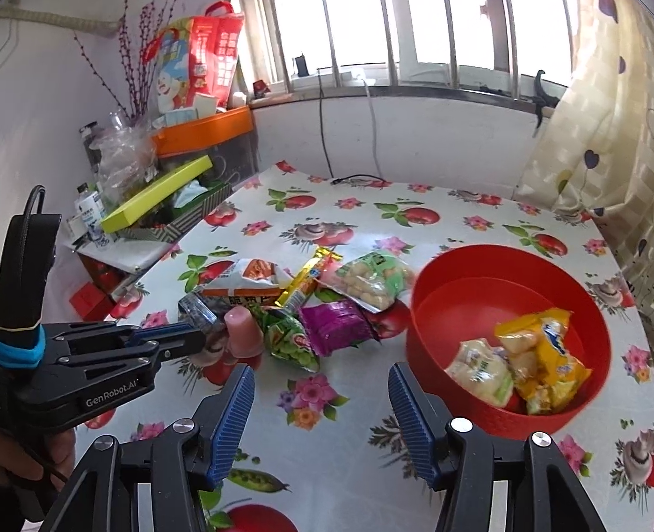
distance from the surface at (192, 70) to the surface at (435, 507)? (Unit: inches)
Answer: 35.6in
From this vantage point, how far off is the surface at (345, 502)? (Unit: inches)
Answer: 6.2in
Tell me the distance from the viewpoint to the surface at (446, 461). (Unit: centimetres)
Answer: 6.1cm
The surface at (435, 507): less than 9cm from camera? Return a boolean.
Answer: False
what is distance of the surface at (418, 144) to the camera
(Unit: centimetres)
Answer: 61.1cm
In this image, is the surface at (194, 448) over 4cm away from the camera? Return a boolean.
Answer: True
